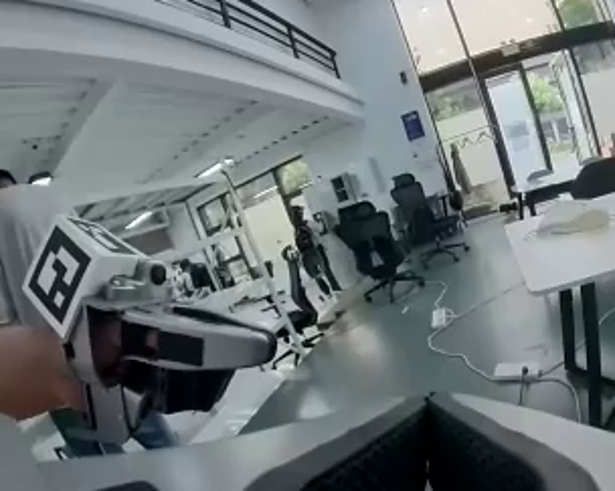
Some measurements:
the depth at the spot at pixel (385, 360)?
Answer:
201.0 centimetres
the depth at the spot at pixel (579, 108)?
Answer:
336.7 centimetres
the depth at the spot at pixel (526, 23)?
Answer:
349.5 centimetres
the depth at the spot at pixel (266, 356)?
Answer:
22.5 centimetres
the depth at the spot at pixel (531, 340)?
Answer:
134.8 centimetres
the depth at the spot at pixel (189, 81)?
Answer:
238.9 centimetres
